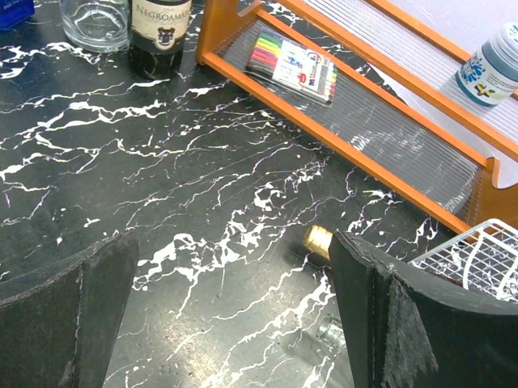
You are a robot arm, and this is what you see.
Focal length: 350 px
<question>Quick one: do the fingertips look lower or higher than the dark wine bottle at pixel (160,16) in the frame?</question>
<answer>lower</answer>
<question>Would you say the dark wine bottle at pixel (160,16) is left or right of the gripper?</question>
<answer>left</answer>
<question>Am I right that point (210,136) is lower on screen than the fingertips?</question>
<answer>no</answer>
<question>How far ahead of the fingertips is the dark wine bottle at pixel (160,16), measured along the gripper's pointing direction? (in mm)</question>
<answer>337</answer>
